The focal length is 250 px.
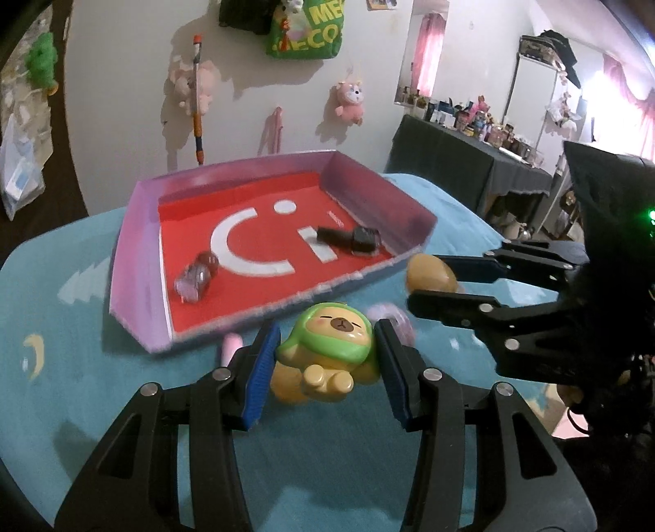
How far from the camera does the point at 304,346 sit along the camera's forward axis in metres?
0.100

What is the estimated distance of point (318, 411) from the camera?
0.539 ft

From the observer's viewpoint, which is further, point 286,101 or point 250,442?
point 286,101

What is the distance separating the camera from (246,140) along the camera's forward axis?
3.568 ft

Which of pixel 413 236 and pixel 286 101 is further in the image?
pixel 286 101

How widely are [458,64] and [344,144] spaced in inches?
42.51

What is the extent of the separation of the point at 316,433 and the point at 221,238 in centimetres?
24.1

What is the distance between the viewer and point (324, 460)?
0.135 m

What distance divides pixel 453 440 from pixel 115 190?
143.7 centimetres

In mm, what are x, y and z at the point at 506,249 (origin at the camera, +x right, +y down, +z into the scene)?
(140, -9, 159)

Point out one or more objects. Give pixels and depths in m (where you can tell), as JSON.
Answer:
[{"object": "dark bottle", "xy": [350, 240], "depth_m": 0.298}, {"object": "clear bottle", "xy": [197, 276]}, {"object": "cloth", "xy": [82, 389]}, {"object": "puff", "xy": [428, 274], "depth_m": 0.149}, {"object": "toy", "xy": [328, 346], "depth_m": 0.097}]

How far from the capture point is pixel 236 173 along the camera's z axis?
330mm

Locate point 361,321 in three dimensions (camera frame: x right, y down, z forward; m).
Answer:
(0.017, 0.027, 0.112)

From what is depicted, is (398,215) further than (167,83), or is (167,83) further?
(167,83)

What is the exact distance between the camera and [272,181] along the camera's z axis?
1.187 ft

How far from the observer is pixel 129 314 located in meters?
0.147

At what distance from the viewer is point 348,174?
384 mm

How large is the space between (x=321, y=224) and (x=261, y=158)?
0.132 meters
